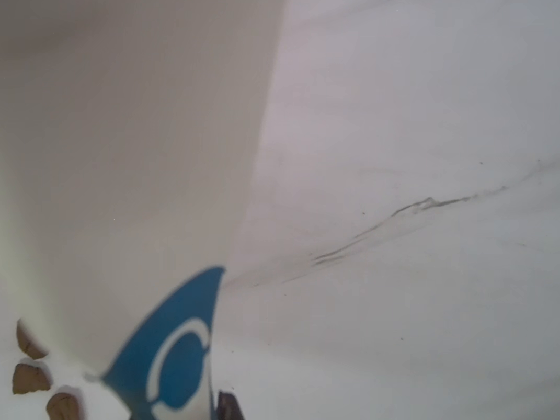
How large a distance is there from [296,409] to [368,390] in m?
0.04

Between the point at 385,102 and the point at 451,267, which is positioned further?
the point at 385,102

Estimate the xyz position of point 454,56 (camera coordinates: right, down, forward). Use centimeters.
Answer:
(13.5, -11.8, 34.6)

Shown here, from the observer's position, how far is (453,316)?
256mm

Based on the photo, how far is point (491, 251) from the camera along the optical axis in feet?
0.91

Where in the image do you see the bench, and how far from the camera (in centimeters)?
[451, 299], 26.0 centimeters

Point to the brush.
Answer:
(87, 110)

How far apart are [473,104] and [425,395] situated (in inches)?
8.26

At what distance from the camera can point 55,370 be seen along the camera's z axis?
0.640 feet

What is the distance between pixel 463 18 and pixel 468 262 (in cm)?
21.2

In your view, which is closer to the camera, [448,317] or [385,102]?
[448,317]

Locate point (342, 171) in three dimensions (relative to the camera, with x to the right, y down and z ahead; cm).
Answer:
(4.1, -2.6, 28.7)

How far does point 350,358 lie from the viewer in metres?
0.23

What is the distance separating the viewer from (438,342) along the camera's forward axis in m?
0.25

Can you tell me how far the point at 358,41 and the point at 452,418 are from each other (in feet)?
0.90

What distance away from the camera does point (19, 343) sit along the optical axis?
196mm

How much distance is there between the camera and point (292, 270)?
25.0 cm

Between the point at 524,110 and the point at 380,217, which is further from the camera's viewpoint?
the point at 524,110

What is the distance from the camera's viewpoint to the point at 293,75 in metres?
0.32
